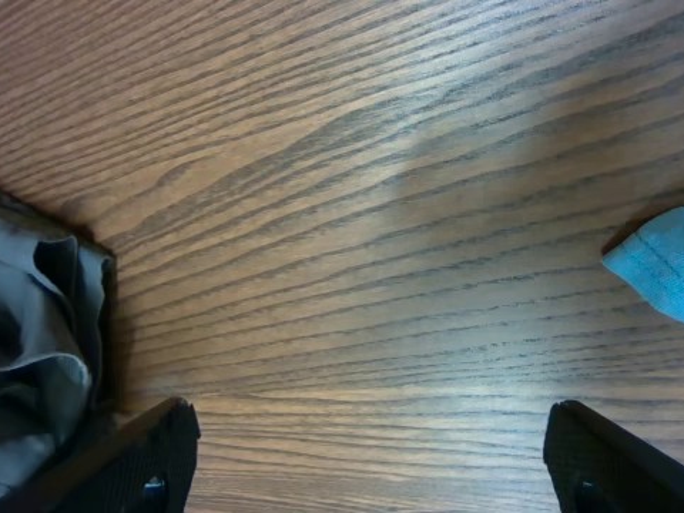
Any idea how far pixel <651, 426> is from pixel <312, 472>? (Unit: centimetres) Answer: approximately 16.4 centimetres
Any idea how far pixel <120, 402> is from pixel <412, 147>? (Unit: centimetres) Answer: approximately 23.9 centimetres
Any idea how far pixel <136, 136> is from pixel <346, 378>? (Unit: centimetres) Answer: approximately 14.5 centimetres
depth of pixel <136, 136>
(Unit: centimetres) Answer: approximately 21.1 centimetres
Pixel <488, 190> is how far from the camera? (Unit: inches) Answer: approximately 6.4 inches
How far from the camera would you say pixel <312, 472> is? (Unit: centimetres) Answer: approximately 24.9 centimetres
